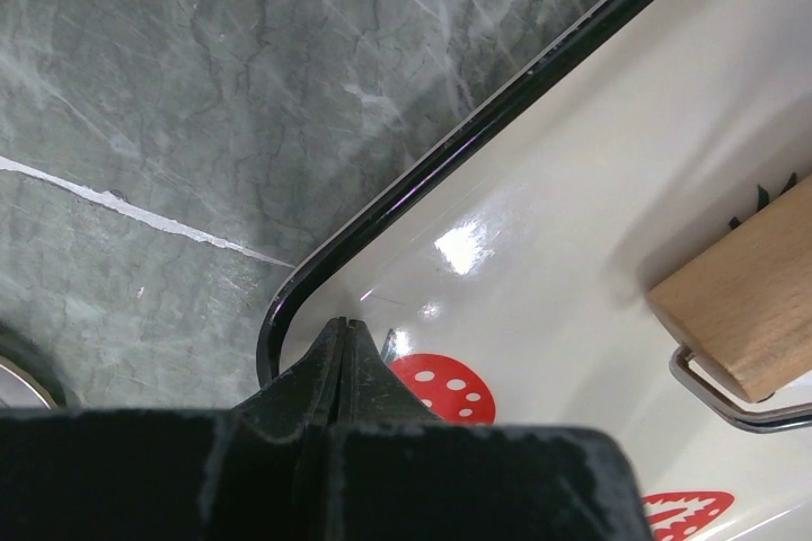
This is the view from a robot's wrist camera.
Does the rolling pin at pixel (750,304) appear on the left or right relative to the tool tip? Right.
